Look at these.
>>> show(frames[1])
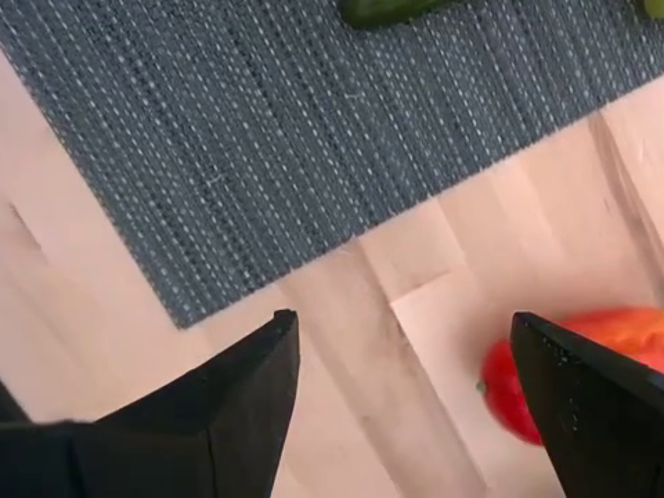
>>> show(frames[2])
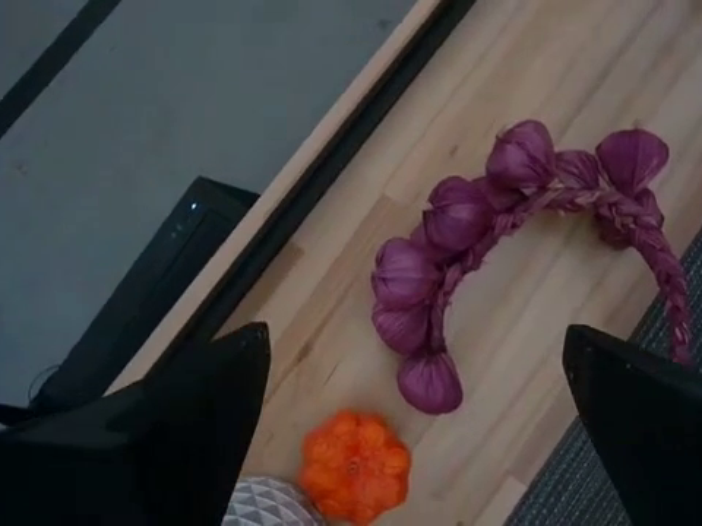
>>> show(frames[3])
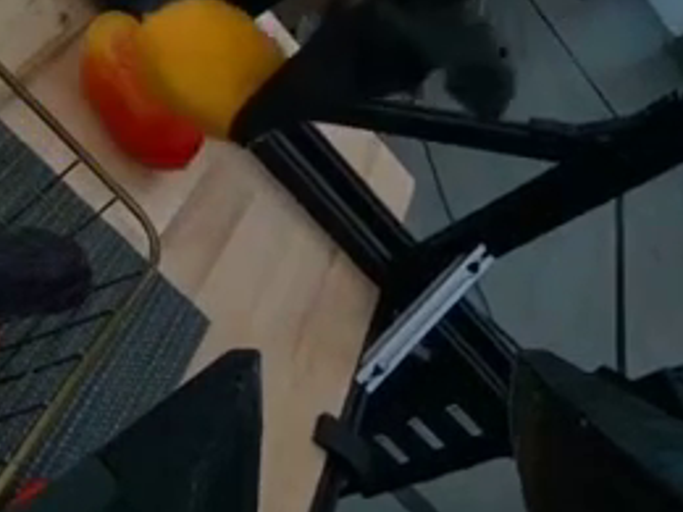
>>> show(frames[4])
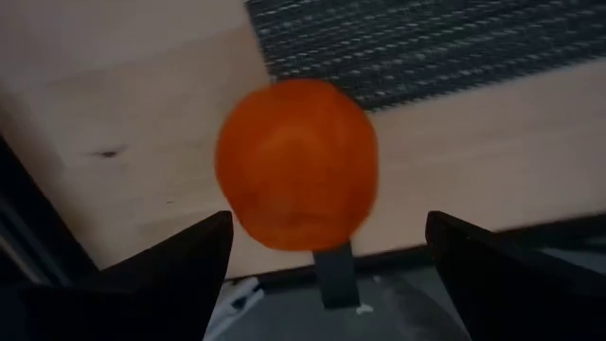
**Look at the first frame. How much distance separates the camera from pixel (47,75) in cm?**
Roughly 21.8 centimetres.

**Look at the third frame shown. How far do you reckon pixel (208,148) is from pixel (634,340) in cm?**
Roughly 341.3 centimetres.

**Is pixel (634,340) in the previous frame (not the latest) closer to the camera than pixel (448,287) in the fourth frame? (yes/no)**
No.

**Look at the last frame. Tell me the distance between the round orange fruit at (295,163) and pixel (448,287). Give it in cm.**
Roughly 6.3 centimetres.

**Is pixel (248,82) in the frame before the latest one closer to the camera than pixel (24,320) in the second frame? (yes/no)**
Yes.

